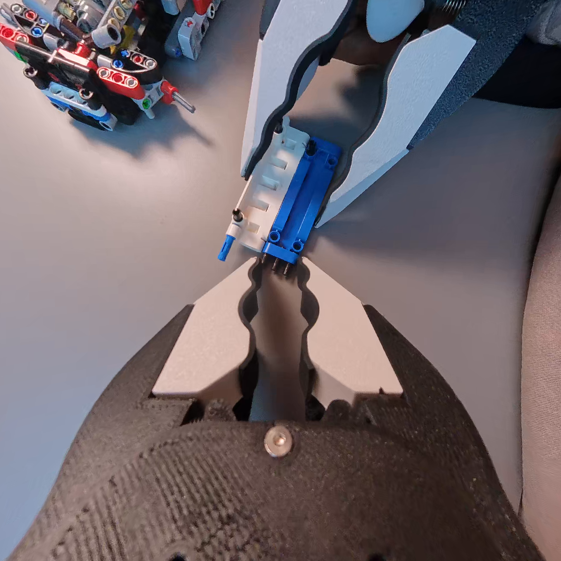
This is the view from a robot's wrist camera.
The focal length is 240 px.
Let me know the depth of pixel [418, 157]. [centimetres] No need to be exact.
Depth: 17 cm.
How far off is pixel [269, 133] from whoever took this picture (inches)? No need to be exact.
It's about 5 in away.
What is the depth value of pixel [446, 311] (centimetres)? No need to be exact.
Depth: 16 cm.
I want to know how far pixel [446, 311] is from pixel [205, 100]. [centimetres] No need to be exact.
approx 22 cm
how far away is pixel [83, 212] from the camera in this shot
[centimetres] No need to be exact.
15 cm.
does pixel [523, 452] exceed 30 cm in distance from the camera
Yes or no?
No
